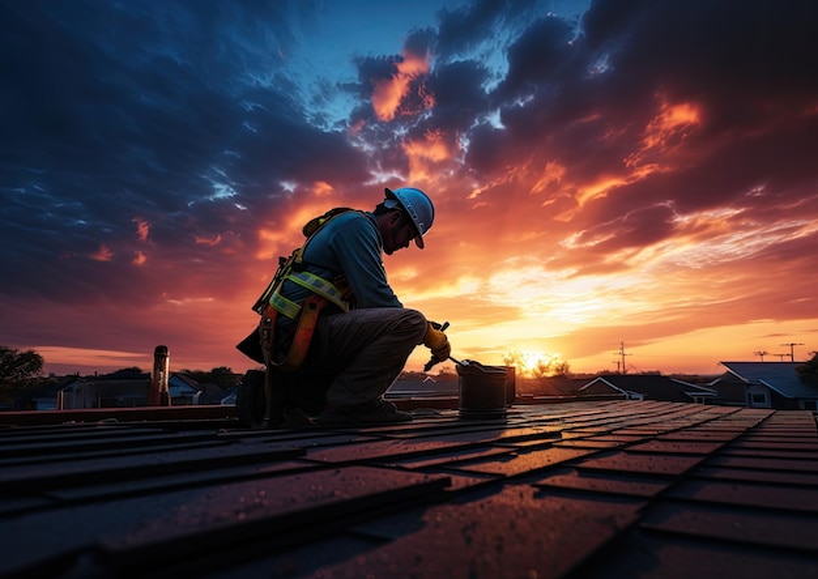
Question: At what distance from the camera does the bucket located at column 482, row 390 appear? Round it.
Answer: About 8 ft

Question: Camera distance of the work boot located at column 362, row 414? Round it.
Answer: About 7 ft

Question: Compare the depth of the point at column 348, row 327 and the blue hard hat. Which is farther?
Answer: The blue hard hat

Question: Let me check the distance from the blue hard hat located at column 414, row 209 to the bucket located at column 482, row 390. Round it.
Answer: About 3 ft

Question: Tell me the distance from the viewpoint to the point at column 356, row 360. Round it.
Answer: About 7 ft

Question: What depth does the camera see the worker at? Round it.
Answer: About 7 ft

Question: What depth does the camera see the safety harness at? Round it.
Answer: About 6 ft

Question: In this picture, how far from the camera is the point at column 311, row 391? Round it.
Answer: About 7 ft

